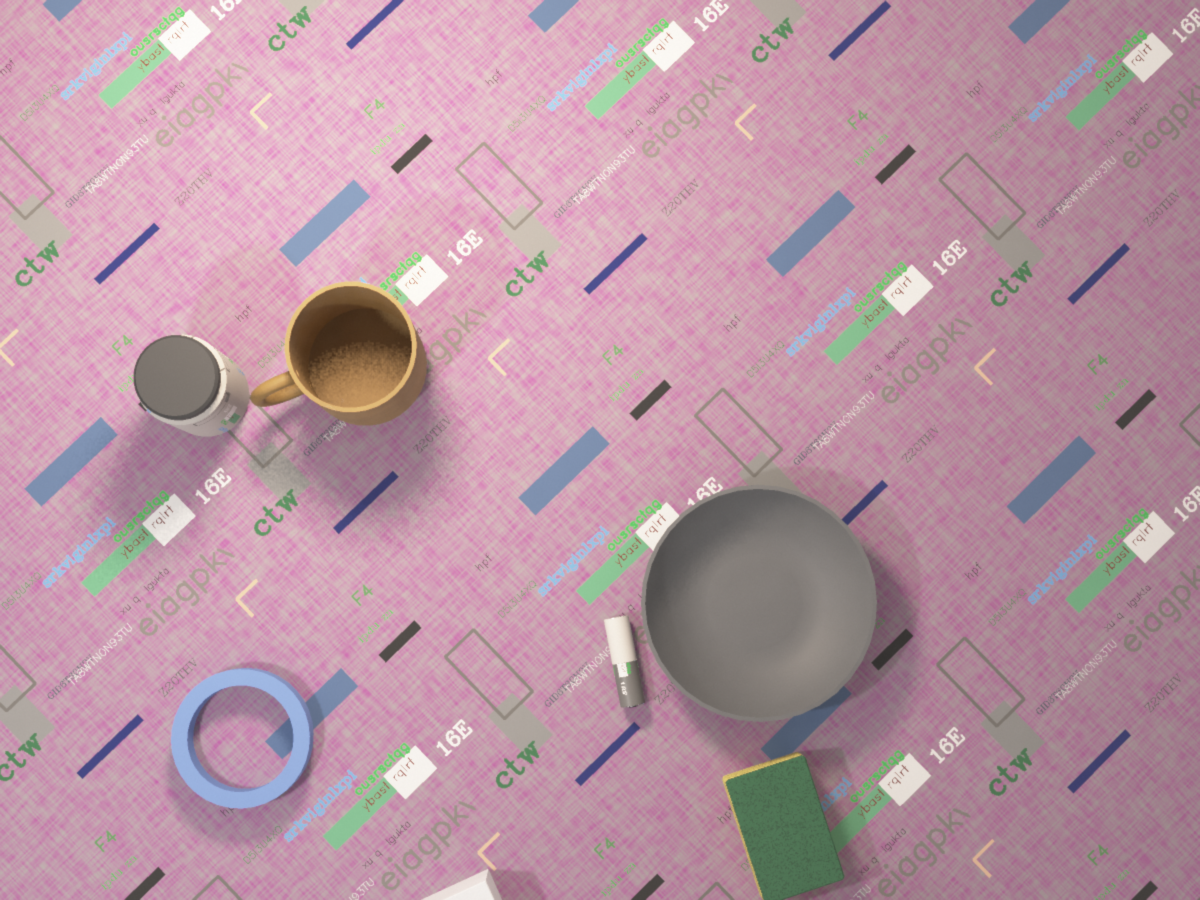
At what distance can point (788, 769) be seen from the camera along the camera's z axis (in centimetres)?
141.6

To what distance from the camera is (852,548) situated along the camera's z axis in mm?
1431

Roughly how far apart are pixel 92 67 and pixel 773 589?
637 millimetres

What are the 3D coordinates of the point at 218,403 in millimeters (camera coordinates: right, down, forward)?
(-260, -32, 1351)

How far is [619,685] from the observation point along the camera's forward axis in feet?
4.72

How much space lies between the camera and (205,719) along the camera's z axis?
56.83 inches

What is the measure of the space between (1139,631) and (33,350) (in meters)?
0.84

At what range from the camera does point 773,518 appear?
144.9 centimetres

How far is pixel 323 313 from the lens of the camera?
1421mm

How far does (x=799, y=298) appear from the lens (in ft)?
4.84

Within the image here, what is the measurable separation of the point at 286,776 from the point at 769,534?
0.39 m

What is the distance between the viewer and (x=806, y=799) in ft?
4.64

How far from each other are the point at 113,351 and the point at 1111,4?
0.79 metres

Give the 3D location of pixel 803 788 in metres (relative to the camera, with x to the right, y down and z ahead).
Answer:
(0.145, 0.242, 1.416)
